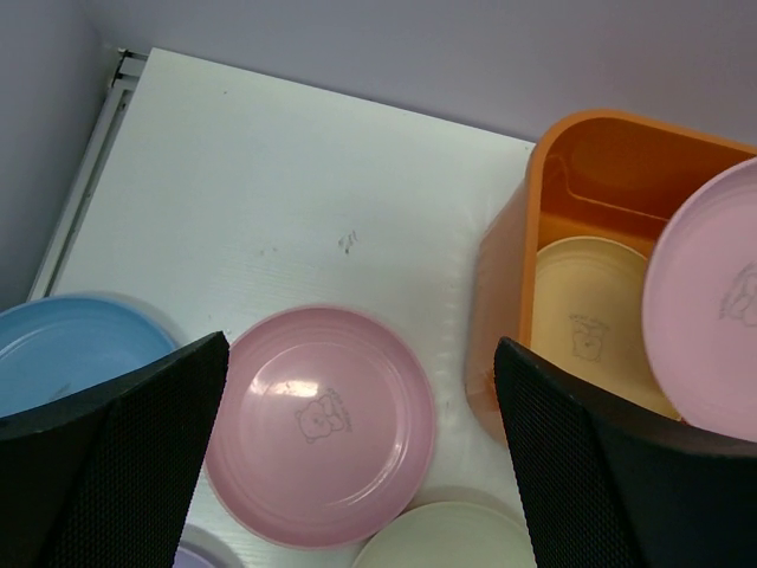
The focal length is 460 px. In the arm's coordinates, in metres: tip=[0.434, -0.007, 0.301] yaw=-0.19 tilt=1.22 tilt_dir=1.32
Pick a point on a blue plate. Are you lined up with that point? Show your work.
Blue plate: pixel (71, 349)
Spot straight below the gripper: (320, 408)
Gap right in the image ≈ -0.217 m
Gap up in the image ≈ 0.043 m
Image right, in the arm's axes = (cos(yaw), sin(yaw)) = (cos(-0.19), sin(-0.19)) = (0.982, -0.189)
Image up, in the arm's axes = (-sin(yaw), cos(yaw)) = (0.189, 0.982)
Move = gap right * image right + gap up * image up = -0.217 * (0.982, -0.189) + 0.043 * (0.189, 0.982) = (-0.205, 0.083) m
Target = tip + move = (0.434, -0.007) + (-0.205, 0.083) = (0.229, 0.076) m
Distance to move = sqrt((-0.205)^2 + 0.083^2) = 0.221 m
Lined up (within 0.02 m)? 0.221 >= 0.02, so no
